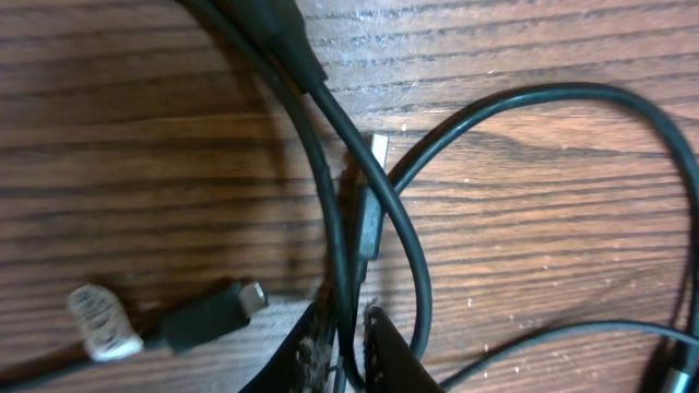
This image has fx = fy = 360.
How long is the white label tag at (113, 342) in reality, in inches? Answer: 0.8 in
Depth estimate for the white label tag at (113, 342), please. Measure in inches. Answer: 3.4 in
